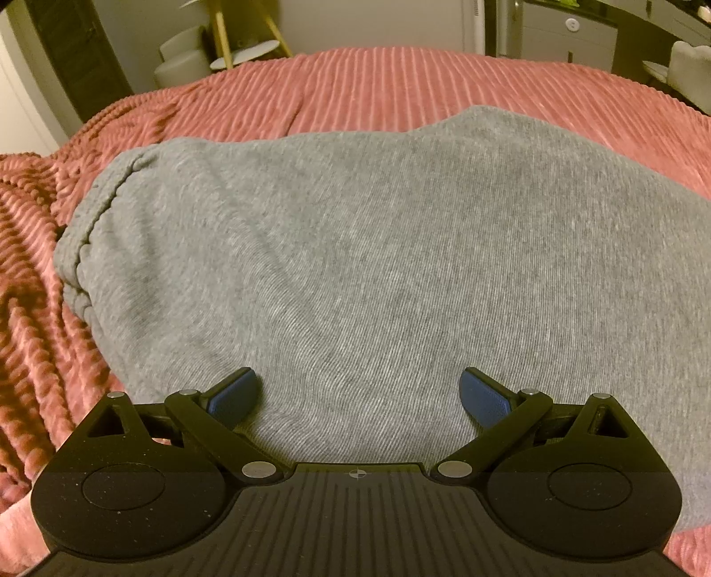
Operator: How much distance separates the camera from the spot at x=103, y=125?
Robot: 18.8 in or so.
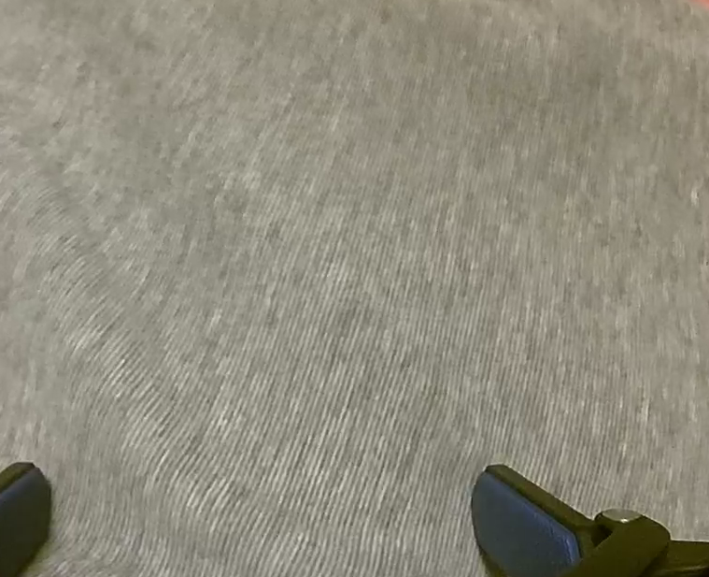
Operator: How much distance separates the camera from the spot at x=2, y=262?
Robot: 6.1 in or so.
